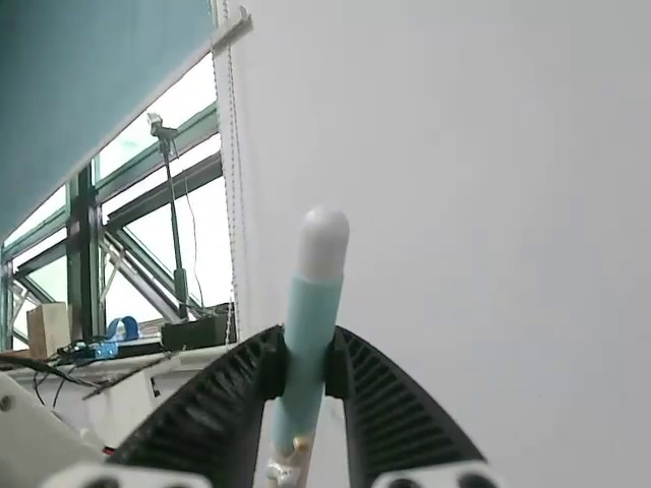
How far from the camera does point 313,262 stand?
0.115 meters

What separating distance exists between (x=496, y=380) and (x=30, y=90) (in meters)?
1.815

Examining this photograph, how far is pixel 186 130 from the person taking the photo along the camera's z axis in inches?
45.50

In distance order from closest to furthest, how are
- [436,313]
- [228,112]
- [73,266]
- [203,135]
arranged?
[436,313] → [228,112] → [203,135] → [73,266]

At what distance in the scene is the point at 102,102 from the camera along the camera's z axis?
1.226 meters

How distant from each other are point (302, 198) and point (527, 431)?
1.293ft

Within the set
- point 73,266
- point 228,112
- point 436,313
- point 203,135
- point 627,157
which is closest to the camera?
point 627,157

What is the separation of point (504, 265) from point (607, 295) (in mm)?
93

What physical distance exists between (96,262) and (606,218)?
144.4 centimetres

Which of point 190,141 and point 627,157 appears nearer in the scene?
point 627,157

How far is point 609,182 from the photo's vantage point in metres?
0.400

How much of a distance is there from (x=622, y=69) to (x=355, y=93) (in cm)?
28.9

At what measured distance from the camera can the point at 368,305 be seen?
1.866 ft

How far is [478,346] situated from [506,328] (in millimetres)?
35

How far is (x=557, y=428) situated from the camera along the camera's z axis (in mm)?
419

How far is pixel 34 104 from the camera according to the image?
1.576 meters

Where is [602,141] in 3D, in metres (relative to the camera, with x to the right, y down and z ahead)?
(0.234, -0.090, 0.403)

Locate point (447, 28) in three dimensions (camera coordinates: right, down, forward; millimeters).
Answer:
(119, -229, 489)

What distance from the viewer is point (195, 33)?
0.945 metres

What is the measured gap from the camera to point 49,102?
1485 mm

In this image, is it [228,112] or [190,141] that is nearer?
[228,112]

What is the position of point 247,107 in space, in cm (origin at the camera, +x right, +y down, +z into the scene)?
(-13.5, -21.3, 71.1)

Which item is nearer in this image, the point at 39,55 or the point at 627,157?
the point at 627,157
